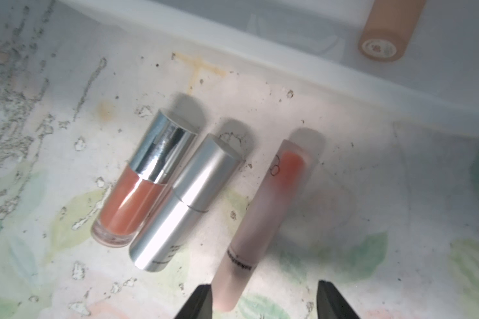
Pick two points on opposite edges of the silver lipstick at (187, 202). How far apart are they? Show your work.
Real span ≈ 2.1 cm
Endpoints: (169, 190), (203, 214)
Apparent span = √((203 − 169)² + (214 − 190)²) = 42 px
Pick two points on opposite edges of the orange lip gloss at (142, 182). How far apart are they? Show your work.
Real span ≈ 2.2 cm
Endpoints: (123, 171), (161, 193)
Apparent span = √((161 − 123)² + (193 − 171)²) = 44 px
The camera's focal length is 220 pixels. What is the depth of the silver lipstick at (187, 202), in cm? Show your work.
Depth = focal length × real span / apparent span = 220 × 2.1 / 42 = 11.0 cm
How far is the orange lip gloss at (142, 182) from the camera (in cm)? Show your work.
Depth = focal length × real span / apparent span = 220 × 2.2 / 44 = 11.0 cm
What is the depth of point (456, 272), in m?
0.121
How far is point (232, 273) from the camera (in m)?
0.117
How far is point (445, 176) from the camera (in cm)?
11.8
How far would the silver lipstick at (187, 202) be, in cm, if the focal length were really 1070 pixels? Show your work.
Depth = focal length × real span / apparent span = 1070 × 2.1 / 42 = 53.5 cm
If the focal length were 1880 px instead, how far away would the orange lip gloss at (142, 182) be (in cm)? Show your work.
Depth = focal length × real span / apparent span = 1880 × 2.2 / 44 = 94.0 cm
